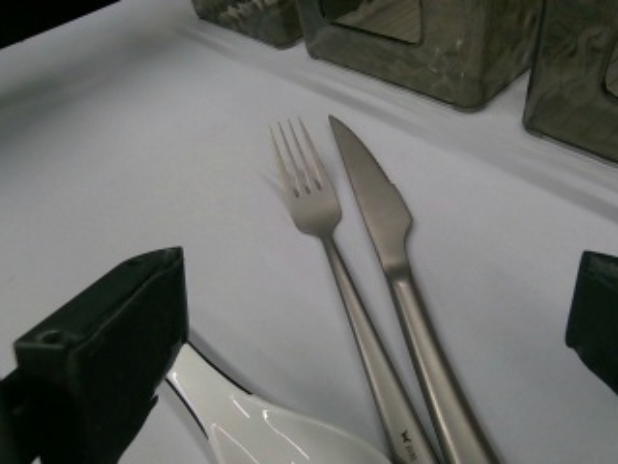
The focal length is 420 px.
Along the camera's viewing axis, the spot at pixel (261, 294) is 179 mm out.
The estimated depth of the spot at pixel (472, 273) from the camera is 162 mm.
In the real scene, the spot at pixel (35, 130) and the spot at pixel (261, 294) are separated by 264 mm, point to point.
